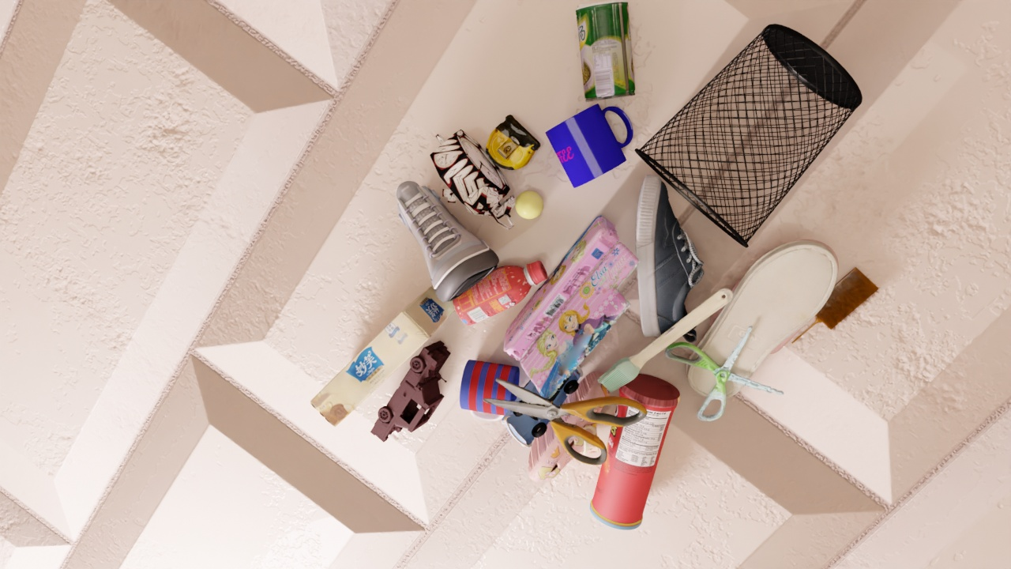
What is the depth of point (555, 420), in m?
0.965
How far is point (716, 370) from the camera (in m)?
0.994
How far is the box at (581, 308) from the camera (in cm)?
98.9
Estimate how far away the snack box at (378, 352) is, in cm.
105.6
